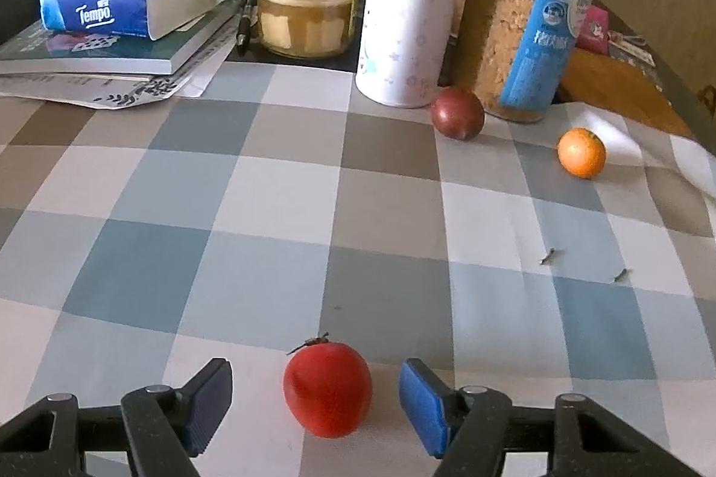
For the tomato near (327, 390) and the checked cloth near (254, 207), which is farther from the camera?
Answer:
the checked cloth
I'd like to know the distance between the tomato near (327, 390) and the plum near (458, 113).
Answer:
about 21.7cm
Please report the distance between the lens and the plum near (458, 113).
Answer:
about 28.8cm
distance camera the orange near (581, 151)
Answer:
about 28.2cm
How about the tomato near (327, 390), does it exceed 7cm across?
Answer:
no
